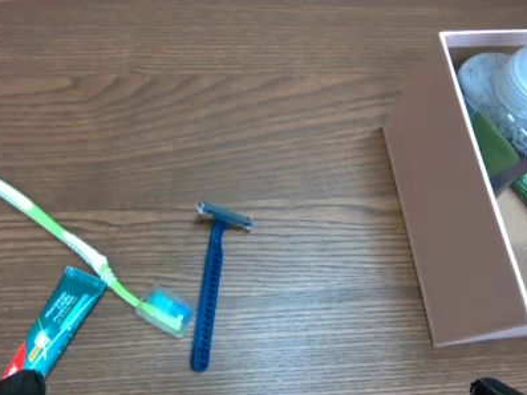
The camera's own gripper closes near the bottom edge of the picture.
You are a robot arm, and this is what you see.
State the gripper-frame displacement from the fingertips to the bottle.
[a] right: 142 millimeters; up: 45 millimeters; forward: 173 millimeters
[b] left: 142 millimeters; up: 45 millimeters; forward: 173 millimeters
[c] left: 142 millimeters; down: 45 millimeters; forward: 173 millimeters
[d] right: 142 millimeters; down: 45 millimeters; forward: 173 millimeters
[a]

